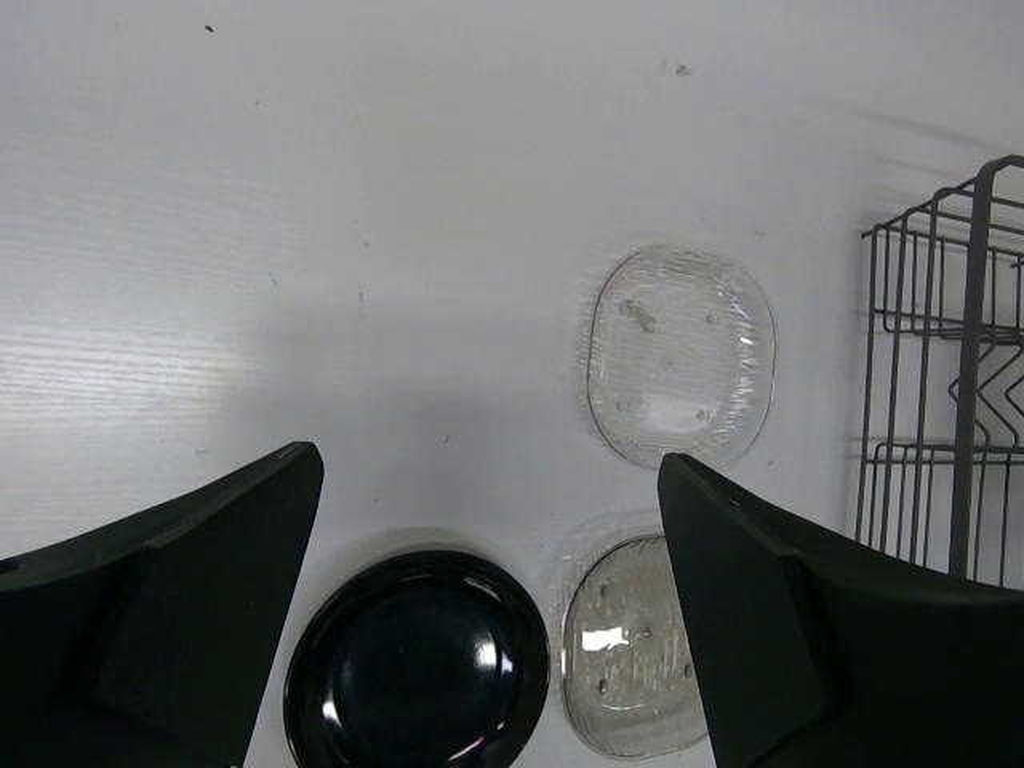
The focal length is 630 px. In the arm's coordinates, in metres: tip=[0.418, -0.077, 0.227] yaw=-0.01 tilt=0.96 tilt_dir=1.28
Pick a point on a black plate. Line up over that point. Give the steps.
Black plate: pixel (418, 671)
Going straight down, the gripper lands at: (362, 426)
Gap right in the picture ~ 0.031 m
Gap up in the picture ~ -0.139 m
Picture right, in the arm's axes = (cos(yaw), sin(yaw)) = (cos(-0.01), sin(-0.01)) = (1.000, -0.010)
Picture up, in the arm's axes = (-sin(yaw), cos(yaw)) = (0.010, 1.000)
Move = gap right * picture right + gap up * picture up = 0.031 * (1.000, -0.010) + (-0.139) * (0.010, 1.000) = (0.030, -0.139) m
Goal = tip + move = (0.418, -0.077) + (0.030, -0.139) = (0.448, -0.216) m
Distance to move = sqrt(0.030**2 + (-0.139)**2) = 0.142 m
Lined up before moving (within 0.02 m)? 0.142 >= 0.02, so no
